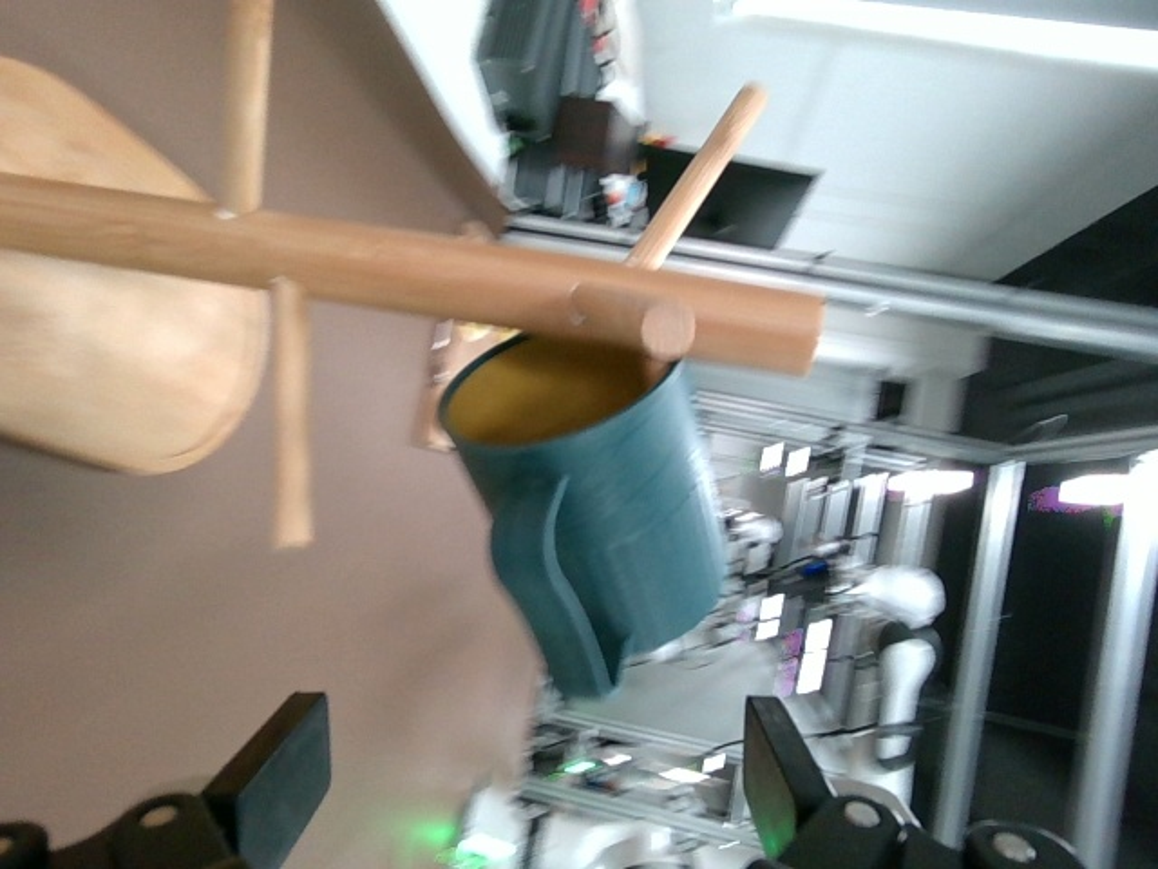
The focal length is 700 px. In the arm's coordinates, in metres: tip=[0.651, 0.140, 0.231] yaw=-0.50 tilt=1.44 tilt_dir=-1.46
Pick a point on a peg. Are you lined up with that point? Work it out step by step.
Peg: at (695, 171)
Going straight down, the gripper lands: left of the picture
Offset right in the picture ~ 0.156 m
Offset up in the picture ~ 0.031 m
Picture right, in the arm's axes = (cos(yaw), sin(yaw)) = (cos(-0.50), sin(-0.50)) = (0.878, -0.479)
Picture up, in the arm's axes = (-sin(yaw), cos(yaw)) = (0.479, 0.878)
Move = offset right * picture right + offset up * picture up = 0.156 * (0.878, -0.479) + 0.031 * (0.479, 0.878) = (0.152, -0.048) m
New position = tip + move = (0.651, 0.140) + (0.152, -0.048) = (0.803, 0.092) m
Length of the move = sqrt(0.152**2 + (-0.048)**2) = 0.159 m
Lined up (within 0.02 m)? 0.159 >= 0.02, so no
